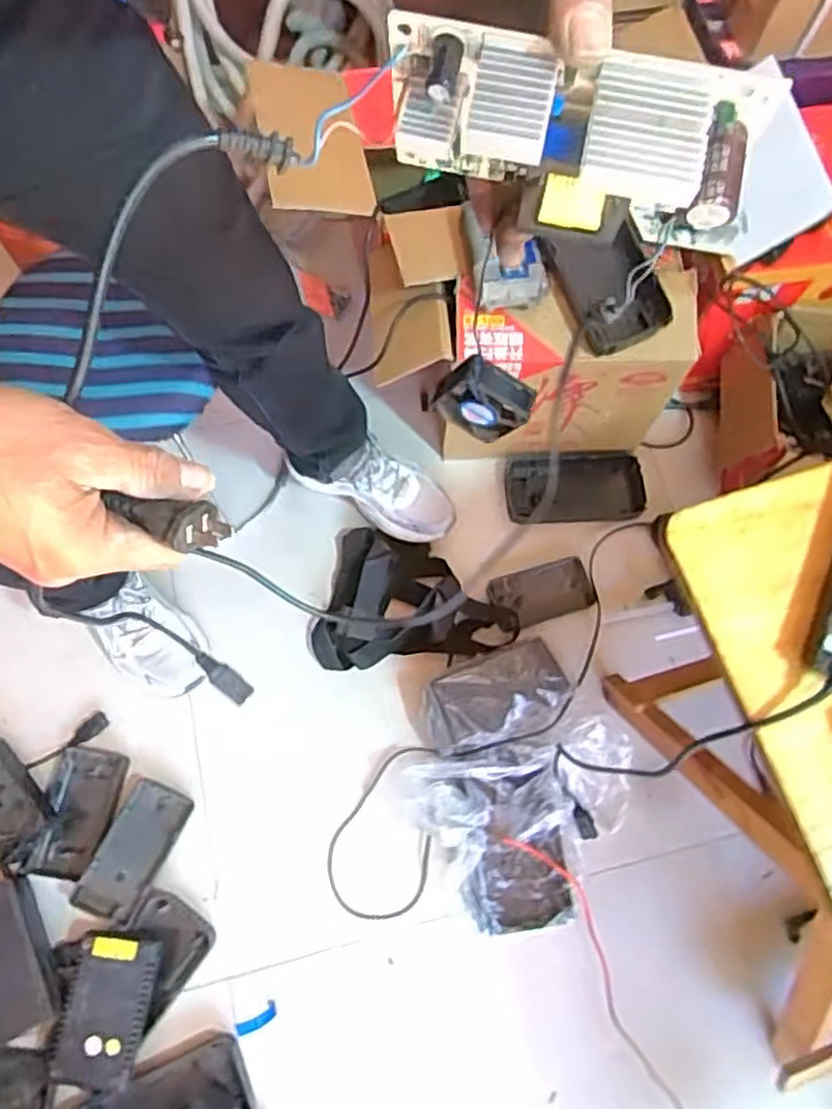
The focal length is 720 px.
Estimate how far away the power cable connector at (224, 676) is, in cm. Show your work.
Endpoints: (196, 654), (249, 698)
Actual size ≈ 6.8 cm
Size in the image = √((249 - 196)² + (698 - 654)²) = 69 px
Depth = focal length × actual size / size in the image = 720 × 6.8 / 69 = 71.0 cm
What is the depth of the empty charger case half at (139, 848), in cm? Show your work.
Endpoints: (167, 786), (95, 916)
Actual size ≈ 19.2 cm
Size in the image = √((167 - 95)² + (916 - 786)²) = 149 px
Depth = focal length × actual size / size in the image = 720 × 19.2 / 149 = 92.8 cm
